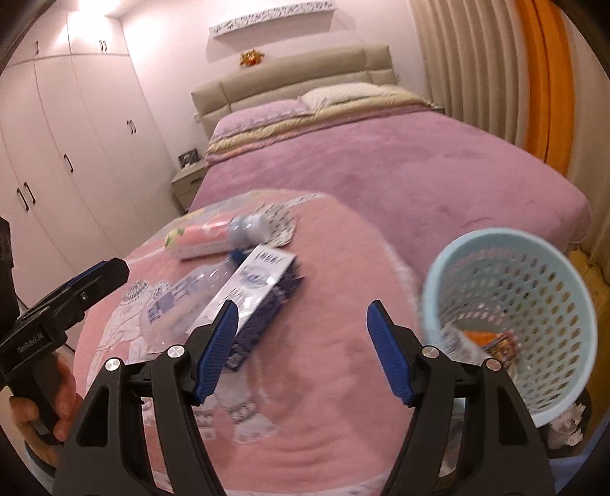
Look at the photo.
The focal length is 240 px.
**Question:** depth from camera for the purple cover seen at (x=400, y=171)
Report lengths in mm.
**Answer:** Roughly 773 mm.

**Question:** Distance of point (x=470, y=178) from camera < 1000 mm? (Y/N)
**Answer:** Y

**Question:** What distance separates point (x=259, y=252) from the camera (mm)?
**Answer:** Depth: 257 mm.

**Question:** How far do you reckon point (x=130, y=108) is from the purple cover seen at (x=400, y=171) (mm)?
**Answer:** Estimated: 2180 mm.

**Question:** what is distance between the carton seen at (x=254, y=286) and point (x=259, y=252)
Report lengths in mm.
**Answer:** 46 mm or so.

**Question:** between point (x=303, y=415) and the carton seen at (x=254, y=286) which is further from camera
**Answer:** Farther: the carton seen at (x=254, y=286)

